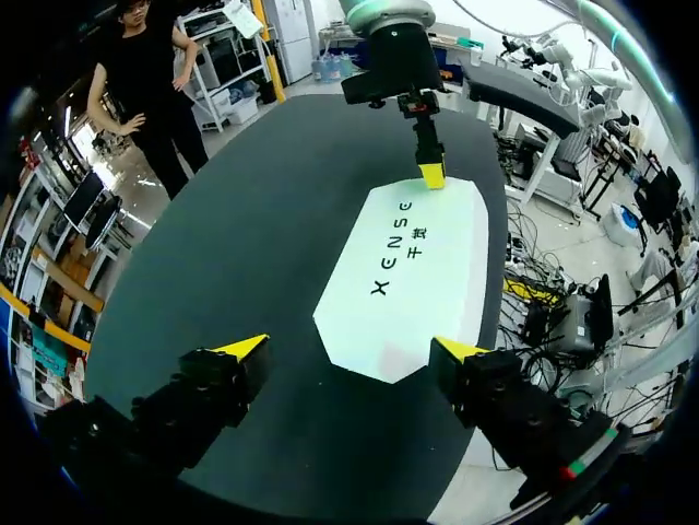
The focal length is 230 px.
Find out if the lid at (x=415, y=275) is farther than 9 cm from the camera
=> yes
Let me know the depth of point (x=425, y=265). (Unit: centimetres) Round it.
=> 20 cm
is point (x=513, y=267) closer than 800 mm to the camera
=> no
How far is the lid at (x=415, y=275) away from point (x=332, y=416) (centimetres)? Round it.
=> 17 cm
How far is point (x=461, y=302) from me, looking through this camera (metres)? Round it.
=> 0.16 m
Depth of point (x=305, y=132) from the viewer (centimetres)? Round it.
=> 49 cm
